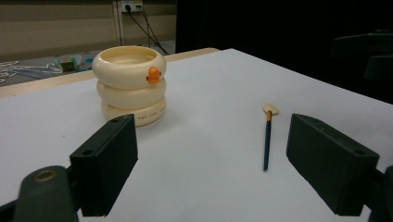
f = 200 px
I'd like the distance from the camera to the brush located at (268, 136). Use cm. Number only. 30.3
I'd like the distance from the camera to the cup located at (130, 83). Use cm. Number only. 25.7
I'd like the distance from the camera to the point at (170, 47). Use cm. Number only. 191.4
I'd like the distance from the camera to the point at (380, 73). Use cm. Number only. 19.3
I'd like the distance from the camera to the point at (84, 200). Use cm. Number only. 6.4
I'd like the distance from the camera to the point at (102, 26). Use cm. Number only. 145.6
